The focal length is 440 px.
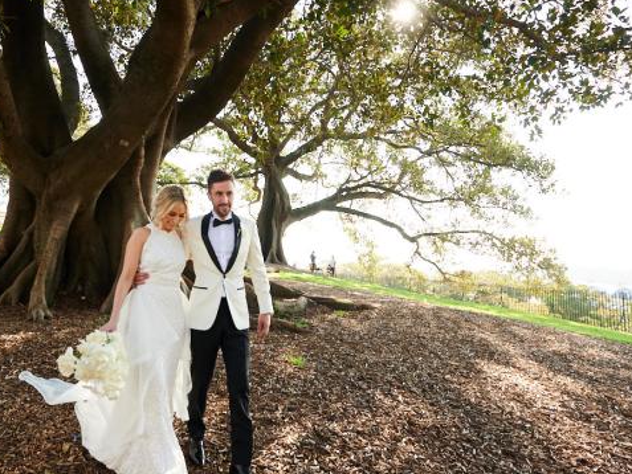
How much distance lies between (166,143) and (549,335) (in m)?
8.73

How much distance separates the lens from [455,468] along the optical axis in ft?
12.4

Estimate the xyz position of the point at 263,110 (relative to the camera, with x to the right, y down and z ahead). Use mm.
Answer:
(-1106, -2515, 8567)

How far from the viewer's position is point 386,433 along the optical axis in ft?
13.5

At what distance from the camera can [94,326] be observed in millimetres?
5897

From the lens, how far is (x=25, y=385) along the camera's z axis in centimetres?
383

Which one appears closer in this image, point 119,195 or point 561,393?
point 561,393

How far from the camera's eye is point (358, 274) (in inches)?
1268

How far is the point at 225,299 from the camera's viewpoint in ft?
9.90

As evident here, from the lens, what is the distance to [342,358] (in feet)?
19.9

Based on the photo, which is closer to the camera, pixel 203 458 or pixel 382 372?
pixel 203 458

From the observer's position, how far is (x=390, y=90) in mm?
8161

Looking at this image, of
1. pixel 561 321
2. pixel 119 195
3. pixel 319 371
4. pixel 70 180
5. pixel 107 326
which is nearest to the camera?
pixel 107 326

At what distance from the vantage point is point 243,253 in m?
3.18

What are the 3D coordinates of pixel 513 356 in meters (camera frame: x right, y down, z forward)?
(2.89, 1.80, 7.56)

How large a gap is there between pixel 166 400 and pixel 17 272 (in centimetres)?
603

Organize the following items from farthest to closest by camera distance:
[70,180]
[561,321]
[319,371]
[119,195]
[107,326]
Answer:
[561,321] > [119,195] > [70,180] > [319,371] > [107,326]

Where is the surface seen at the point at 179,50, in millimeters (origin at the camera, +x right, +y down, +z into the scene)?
(-1750, -2369, 5273)

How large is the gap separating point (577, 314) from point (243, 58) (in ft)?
60.9

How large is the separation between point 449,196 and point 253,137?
14.6 m

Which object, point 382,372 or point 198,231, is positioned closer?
point 198,231

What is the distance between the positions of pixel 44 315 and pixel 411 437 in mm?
5158

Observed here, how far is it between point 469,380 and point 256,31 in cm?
590
